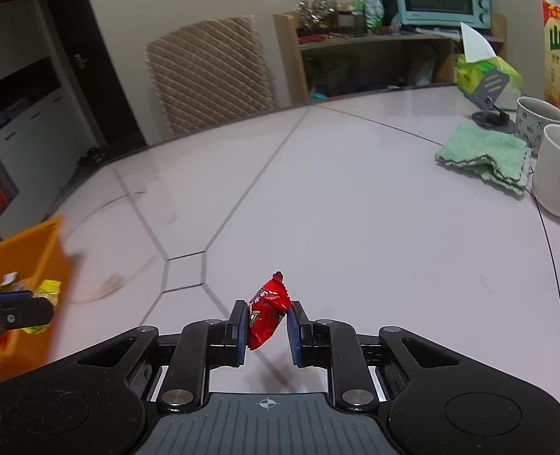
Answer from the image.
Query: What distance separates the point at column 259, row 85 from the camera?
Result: 42.0in
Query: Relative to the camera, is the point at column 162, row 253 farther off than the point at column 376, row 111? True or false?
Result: False
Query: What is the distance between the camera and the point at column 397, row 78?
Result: 49.1in
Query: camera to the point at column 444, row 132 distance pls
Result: 16.4in
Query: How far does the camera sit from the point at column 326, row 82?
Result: 49.2in
